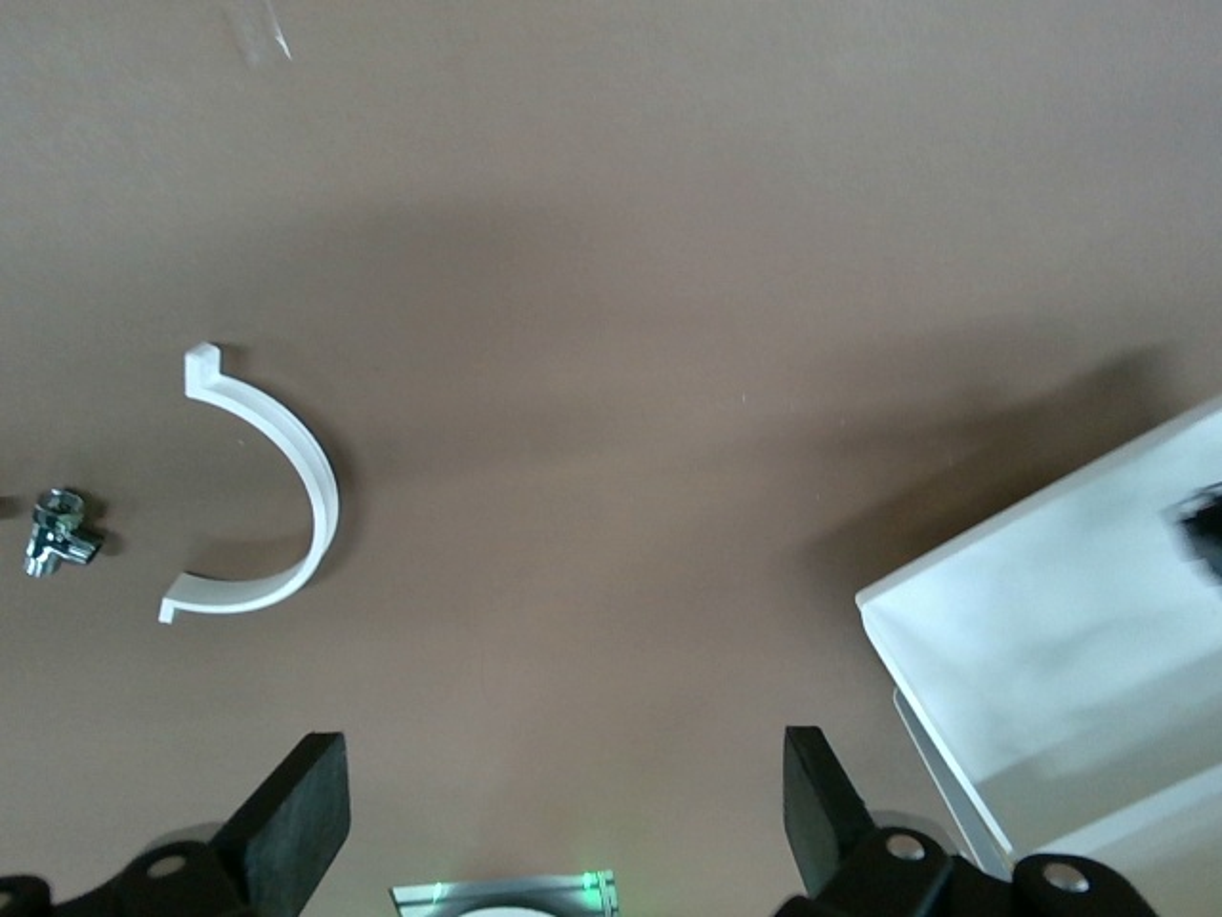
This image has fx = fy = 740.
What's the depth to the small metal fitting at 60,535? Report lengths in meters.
0.46 m

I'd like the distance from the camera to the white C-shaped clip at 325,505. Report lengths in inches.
18 in

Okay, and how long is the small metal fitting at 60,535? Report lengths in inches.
2 in

